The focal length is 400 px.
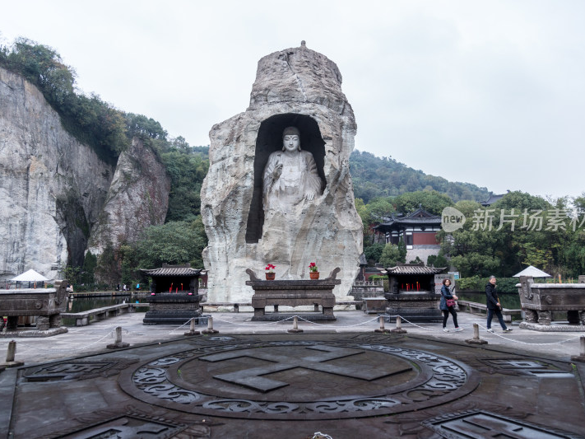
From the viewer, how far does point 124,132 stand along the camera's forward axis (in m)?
44.4

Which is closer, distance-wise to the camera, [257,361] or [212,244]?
[257,361]

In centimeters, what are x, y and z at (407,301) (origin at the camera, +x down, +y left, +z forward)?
(246, -348, 1219)

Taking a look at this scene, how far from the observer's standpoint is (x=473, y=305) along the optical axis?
1517 cm

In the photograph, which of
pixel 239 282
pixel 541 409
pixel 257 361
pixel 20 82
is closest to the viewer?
pixel 541 409

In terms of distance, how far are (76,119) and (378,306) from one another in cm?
3614

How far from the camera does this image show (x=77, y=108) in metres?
38.4

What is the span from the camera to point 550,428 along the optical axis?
3508 millimetres

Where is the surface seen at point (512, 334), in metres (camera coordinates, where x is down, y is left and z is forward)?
(2.69, -5.12, 9.40)

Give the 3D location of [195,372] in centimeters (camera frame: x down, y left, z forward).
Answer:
(217, 138, 574)

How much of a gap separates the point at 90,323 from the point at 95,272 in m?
24.4

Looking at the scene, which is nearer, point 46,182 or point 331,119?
point 331,119

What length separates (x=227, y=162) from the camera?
17640 millimetres

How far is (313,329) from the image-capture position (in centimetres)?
1036

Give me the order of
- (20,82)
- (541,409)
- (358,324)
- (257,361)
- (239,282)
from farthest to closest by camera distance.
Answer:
(20,82)
(239,282)
(358,324)
(257,361)
(541,409)

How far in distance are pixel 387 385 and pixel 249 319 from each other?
27.7ft

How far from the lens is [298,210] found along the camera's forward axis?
680 inches

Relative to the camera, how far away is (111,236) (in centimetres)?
3662

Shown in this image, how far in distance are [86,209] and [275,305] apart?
1296 inches

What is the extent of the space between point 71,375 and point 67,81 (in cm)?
3894

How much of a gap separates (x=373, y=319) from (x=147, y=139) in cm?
3744

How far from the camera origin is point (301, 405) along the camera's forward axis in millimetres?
4211

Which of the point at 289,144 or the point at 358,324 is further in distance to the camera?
the point at 289,144
